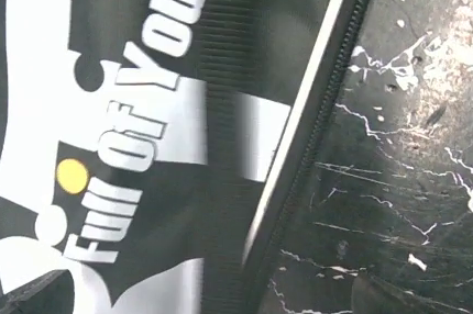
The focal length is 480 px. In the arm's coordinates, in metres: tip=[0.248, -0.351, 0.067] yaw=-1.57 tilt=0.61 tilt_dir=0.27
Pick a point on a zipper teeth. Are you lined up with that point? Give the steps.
Zipper teeth: pixel (354, 24)
Where the gripper would land, going straight down: (231, 242)
Error right in the picture: about 0.041 m
Error up in the picture: about 0.079 m
Picture right, in the arm's axes = (cos(yaw), sin(yaw)) = (cos(-1.57), sin(-1.57)) = (0.001, -1.000)
Picture up, in the arm's axes = (-sin(yaw), cos(yaw)) = (1.000, 0.001)
Move = error right * picture right + error up * picture up = 0.041 * (0.001, -1.000) + 0.079 * (1.000, 0.001) = (0.079, -0.041) m
Target = tip + move = (0.248, -0.351) + (0.079, -0.041) = (0.327, -0.392) m
Distance to move = sqrt(0.079^2 + (-0.041)^2) = 0.089 m
Lined up (within 0.02 m)? 0.089 >= 0.02, so no
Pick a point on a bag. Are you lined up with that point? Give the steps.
Bag: pixel (59, 156)
Where the gripper would land, going straight down: (231, 242)
Error right in the picture: about -0.054 m
Error up in the picture: about 0.036 m
Picture right, in the arm's axes = (cos(yaw), sin(yaw)) = (cos(-1.57), sin(-1.57)) = (0.001, -1.000)
Picture up, in the arm's axes = (-sin(yaw), cos(yaw)) = (1.000, 0.001)
Move = error right * picture right + error up * picture up = -0.054 * (0.001, -1.000) + 0.036 * (1.000, 0.001) = (0.036, 0.054) m
Target = tip + move = (0.248, -0.351) + (0.036, 0.054) = (0.284, -0.297) m
Distance to move = sqrt(0.036^2 + 0.054^2) = 0.065 m
Lined up (within 0.02 m)? 0.065 >= 0.02, so no
